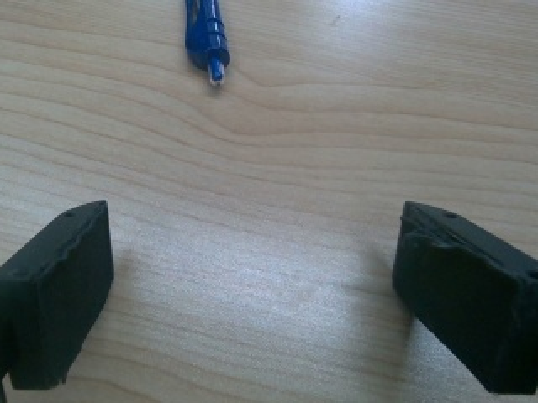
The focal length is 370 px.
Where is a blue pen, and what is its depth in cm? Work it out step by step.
Location: (205, 39)
Edge pixels: (185, 46), (223, 38)
Size in pixels = sqrt((223 - 185)**2 + (46 - 38)**2) = 39 px
Actual size ~ 1.5 cm
Depth = focal length * actual size / size in pixels = 370 * 1.5 / 39 = 14.2 cm
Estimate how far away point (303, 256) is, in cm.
10.7
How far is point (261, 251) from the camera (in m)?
0.107
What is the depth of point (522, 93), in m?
0.137
